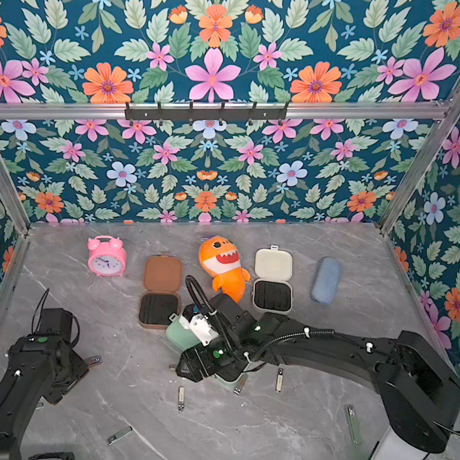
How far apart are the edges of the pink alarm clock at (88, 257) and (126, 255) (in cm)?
10.3
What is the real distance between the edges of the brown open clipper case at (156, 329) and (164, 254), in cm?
22.4
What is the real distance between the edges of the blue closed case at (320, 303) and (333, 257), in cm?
16.8
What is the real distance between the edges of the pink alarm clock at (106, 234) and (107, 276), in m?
0.128
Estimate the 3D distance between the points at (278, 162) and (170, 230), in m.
0.388
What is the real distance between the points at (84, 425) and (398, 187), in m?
1.098
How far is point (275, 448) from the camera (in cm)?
81.3
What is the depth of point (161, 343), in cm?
97.3
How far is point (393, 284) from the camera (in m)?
1.087
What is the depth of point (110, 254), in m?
1.038
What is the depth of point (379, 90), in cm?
92.5
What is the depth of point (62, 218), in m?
1.247
